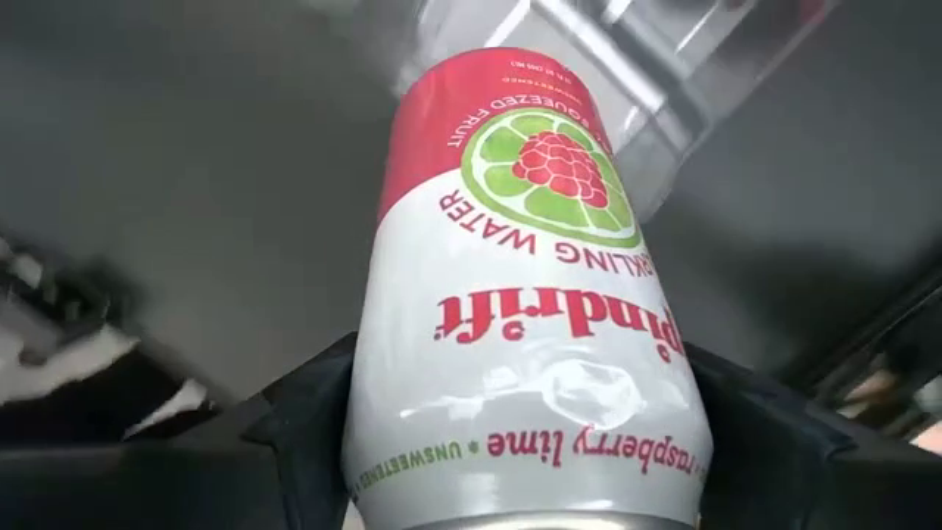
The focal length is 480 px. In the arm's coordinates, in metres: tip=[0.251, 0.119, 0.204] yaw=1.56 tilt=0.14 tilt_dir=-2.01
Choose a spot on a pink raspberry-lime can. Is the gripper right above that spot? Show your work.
Pink raspberry-lime can: pixel (526, 311)
Spot straight below the gripper: (518, 349)
Offset right in the image ≈ 0.002 m
Offset up in the image ≈ 0.024 m
Image right, in the arm's axes = (cos(yaw), sin(yaw)) = (cos(1.56), sin(1.56)) = (0.011, 1.000)
Image up, in the arm's axes = (-sin(yaw), cos(yaw)) = (-1.000, 0.011)
Move = offset right × image right + offset up × image up = 0.002 × (0.011, 1.000) + 0.024 × (-1.000, 0.011) = (-0.024, 0.002) m
New position = tip + move = (0.251, 0.119) + (-0.024, 0.002) = (0.227, 0.121) m
Distance to move = √((-0.024)² + 0.002²) = 0.024 m
Lined up (within 0.02 m)? 0.024 ≥ 0.02, so no
